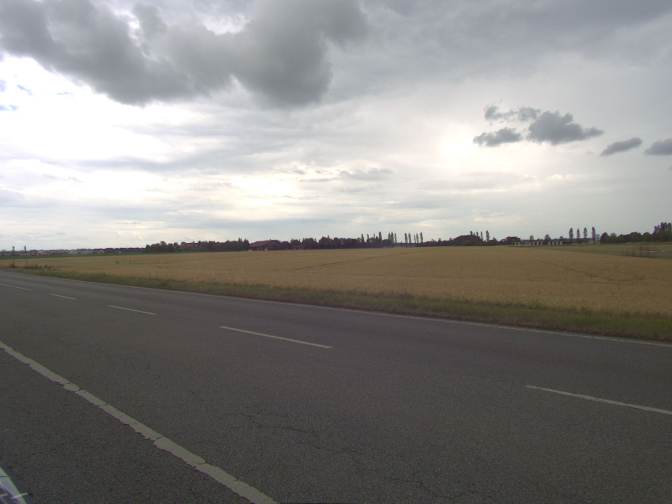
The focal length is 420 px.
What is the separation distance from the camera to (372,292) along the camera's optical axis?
15862 mm

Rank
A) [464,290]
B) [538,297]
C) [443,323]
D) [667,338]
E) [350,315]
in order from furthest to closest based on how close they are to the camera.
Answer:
[464,290]
[538,297]
[350,315]
[443,323]
[667,338]

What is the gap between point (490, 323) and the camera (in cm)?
917

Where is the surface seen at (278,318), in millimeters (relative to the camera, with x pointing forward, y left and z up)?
(9804, 1361, -1515)

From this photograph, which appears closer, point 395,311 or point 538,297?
point 395,311

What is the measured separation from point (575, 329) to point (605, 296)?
659cm

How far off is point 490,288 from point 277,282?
10.3 meters

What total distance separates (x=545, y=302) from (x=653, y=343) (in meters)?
5.22

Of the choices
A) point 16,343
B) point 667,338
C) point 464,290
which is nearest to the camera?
point 16,343

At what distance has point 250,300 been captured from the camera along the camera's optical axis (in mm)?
14080

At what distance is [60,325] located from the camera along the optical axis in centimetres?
884

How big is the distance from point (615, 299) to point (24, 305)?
59.5 ft

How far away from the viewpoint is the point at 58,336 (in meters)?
7.82

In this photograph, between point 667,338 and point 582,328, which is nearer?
point 667,338

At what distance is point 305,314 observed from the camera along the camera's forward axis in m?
10.6

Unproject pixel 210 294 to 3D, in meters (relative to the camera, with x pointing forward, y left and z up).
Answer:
(16.33, 4.95, -1.61)

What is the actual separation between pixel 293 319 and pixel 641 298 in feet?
35.4

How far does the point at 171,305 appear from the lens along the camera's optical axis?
12.6m

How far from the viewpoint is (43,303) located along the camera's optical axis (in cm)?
1345

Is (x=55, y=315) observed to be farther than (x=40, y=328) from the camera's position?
Yes

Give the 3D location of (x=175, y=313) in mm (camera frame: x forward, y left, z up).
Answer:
(10738, 4186, -1569)

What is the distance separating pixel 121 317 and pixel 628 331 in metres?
10.9

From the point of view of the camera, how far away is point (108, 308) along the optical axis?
39.0 feet
